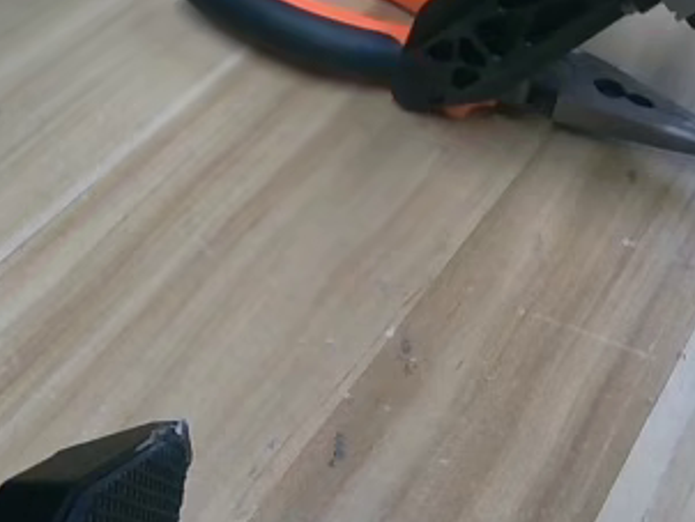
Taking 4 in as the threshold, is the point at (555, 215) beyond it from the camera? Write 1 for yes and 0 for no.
1

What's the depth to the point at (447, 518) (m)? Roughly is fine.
0.17 m.

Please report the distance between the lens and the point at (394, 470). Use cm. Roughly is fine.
18 cm.

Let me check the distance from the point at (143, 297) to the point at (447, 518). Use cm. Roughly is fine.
8 cm.

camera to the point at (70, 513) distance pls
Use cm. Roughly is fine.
7 cm.

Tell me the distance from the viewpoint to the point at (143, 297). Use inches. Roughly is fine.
8 in.

